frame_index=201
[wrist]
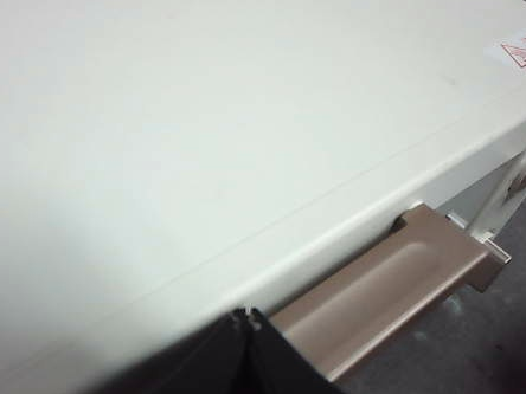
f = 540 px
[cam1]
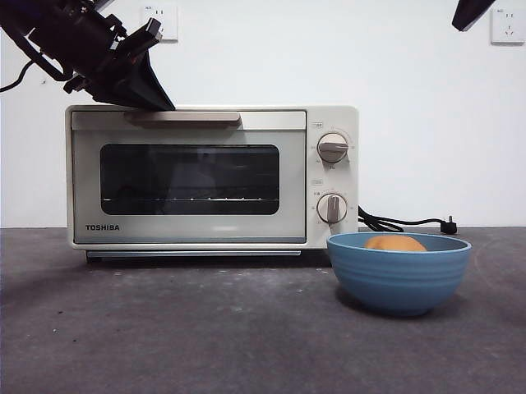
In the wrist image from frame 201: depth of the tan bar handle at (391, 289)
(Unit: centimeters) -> 16.2 centimeters
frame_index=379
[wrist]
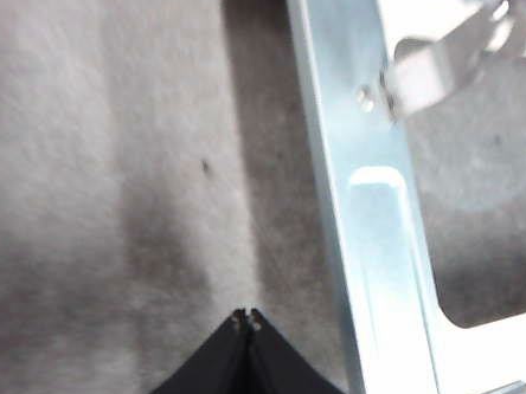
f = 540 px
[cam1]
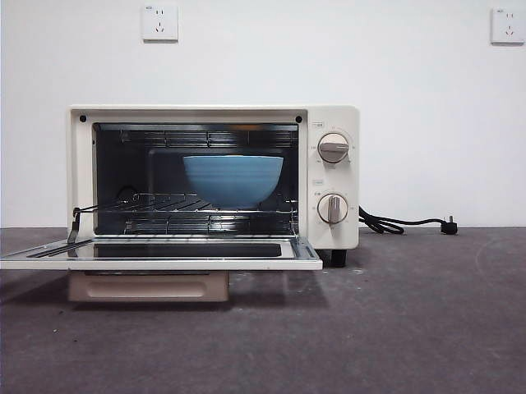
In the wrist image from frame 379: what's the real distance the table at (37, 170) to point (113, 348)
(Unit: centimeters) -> 5.3 centimeters
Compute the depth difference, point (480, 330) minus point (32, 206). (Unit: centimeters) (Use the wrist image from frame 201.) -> 23.9 centimeters
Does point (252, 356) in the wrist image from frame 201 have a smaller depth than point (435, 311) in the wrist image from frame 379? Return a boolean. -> true
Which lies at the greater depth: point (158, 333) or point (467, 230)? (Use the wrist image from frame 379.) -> point (467, 230)
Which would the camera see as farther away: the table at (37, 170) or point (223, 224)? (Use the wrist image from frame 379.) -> point (223, 224)
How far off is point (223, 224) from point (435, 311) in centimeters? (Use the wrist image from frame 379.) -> 6.9 centimeters
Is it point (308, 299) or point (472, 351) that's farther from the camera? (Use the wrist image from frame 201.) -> point (472, 351)
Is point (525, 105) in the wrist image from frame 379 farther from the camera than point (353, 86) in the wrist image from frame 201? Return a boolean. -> true
